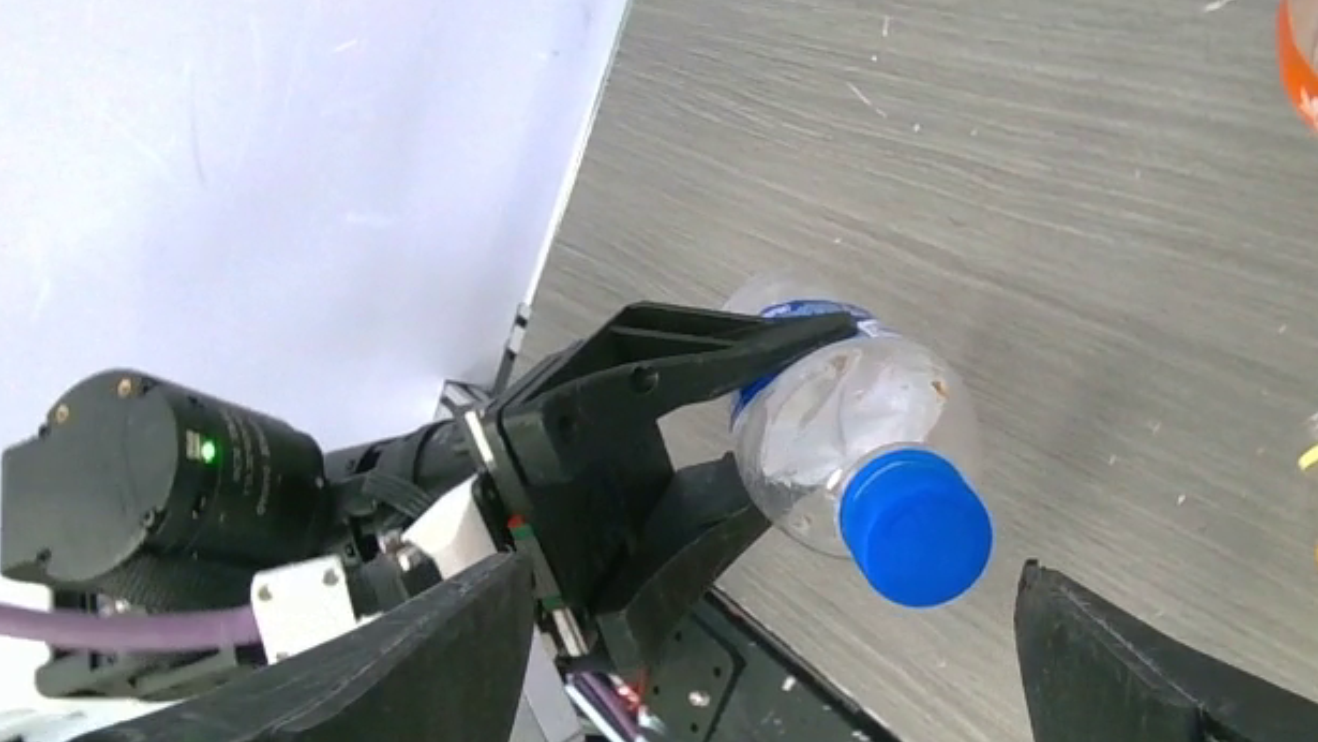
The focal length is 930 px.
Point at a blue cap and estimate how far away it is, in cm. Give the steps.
Pixel: (916, 530)
Endpoints: (871, 460), (961, 596)
Size in the image = √((961 - 871)² + (596 - 460)²) = 163 px
Actual size ≈ 3.5 cm
Depth = focal length · actual size / size in the image = 930 · 3.5 / 163 = 20.0 cm
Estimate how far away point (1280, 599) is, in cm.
36.2
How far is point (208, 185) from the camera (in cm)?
60.8
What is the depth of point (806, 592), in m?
0.521
